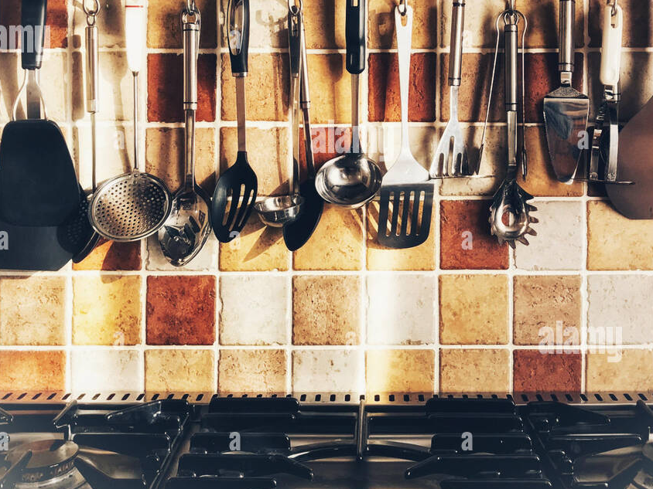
In the real scene, the black handle grip located at (33, 19) and the small ladle located at (354, 164) are separated by 1.5 feet, point to point.
Taking its longest dimension, the metal fish slice located at (405, 170) measures about 1.1 feet.
A string stretched from the metal fish slice located at (405, 170) to the perforated strainer spoon located at (136, 187) would measure 1.2 feet.
